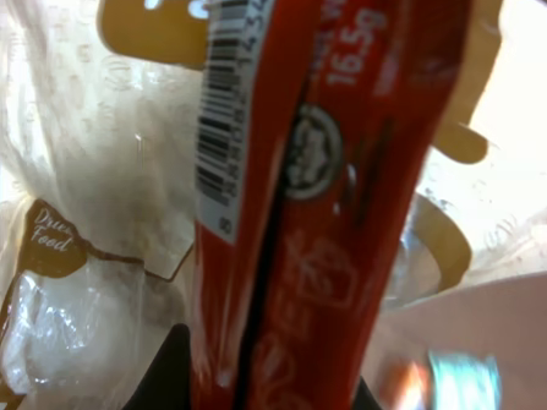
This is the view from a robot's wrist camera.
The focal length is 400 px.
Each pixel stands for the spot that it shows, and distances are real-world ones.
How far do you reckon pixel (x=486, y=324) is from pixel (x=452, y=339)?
roughly 0.049 metres
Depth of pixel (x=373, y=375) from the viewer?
roughly 0.474 metres
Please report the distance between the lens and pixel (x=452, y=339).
roughly 0.496 metres
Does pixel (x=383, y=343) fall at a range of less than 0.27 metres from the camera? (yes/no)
no
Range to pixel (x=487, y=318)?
roughly 0.508 metres
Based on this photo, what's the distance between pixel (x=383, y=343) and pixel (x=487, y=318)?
roughly 0.138 metres
